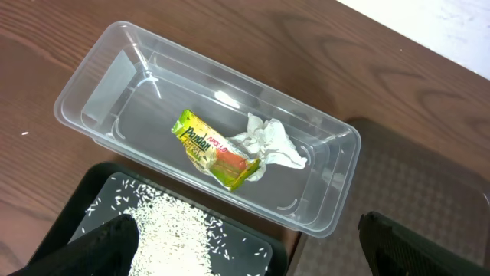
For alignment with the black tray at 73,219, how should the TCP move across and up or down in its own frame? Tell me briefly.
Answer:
Go 8.5 inches left and 6.1 inches down.
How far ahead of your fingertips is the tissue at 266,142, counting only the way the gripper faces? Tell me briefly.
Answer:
9.1 inches more.
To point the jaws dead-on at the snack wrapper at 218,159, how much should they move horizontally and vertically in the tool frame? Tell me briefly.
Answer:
Move 1.5 inches left and 4.0 inches down.
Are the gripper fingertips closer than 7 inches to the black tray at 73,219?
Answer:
no
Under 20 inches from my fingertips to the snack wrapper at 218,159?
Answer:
yes
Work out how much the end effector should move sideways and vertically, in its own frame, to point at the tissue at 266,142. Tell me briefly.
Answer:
Shift 1.0 inches right and 3.2 inches down.
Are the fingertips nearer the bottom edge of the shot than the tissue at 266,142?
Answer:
Yes.
